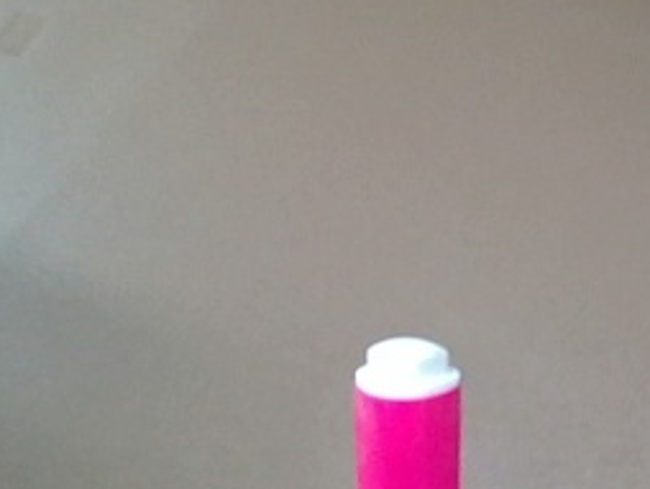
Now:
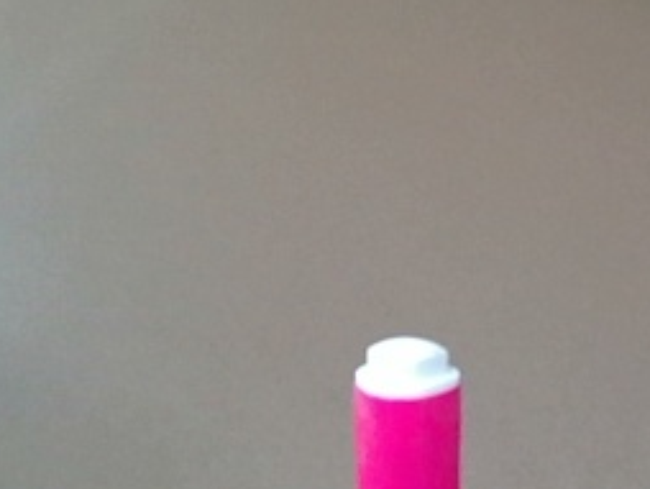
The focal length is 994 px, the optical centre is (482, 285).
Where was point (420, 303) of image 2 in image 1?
[445, 313]
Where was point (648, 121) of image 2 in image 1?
[647, 130]
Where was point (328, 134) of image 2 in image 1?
[356, 150]
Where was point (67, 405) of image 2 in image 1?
[146, 414]
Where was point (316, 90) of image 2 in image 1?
[343, 107]
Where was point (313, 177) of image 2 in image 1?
[345, 194]
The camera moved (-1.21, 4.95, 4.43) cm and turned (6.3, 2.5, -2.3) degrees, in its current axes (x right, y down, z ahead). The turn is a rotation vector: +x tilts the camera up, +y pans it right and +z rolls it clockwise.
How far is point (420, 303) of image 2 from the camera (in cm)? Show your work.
Match in image 1: (445, 313)
Lens distortion: small
Without the rotation = (445, 313) rotated by (-6.3, -2.5, 2.3) degrees = (398, 421)
Parallax in y = 421 - 303 = 118 px
Pixels from centre = 421 - 285 = 136 px
Depth = (focal length * move down - pixels from centre * move ahead) / parallax = (994 * 4.95 - 136 * 4.43) / 118 = (4920.3 - 602.48) / 118 = 4317.82 / 118 = 36.6 cm
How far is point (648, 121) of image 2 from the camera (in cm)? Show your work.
Match in image 1: (647, 130)
Lens distortion: small
Without the rotation = (647, 130) rotated by (-6.3, -2.5, 2.3) degrees = (605, 247)
Parallax in y = 247 - 121 = 126 px
Pixels from centre = 247 - 285 = -38 px
Depth = (focal length * move down - pixels from centre * move ahead) / parallax = (994 * 4.95 - (-38) * 4.43) / 126 = (4920.3 - (-168.34)) / 126 = 5088.64 / 126 = 40.4 cm
